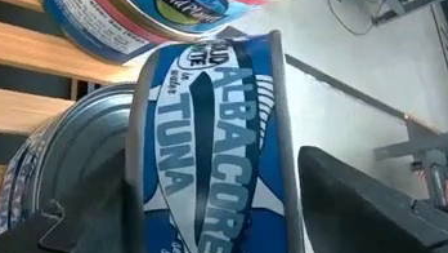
How far is the blue albacore tin at (210, 178) from my fingertips? Answer in centimeters. Leave out the unit.

2.3

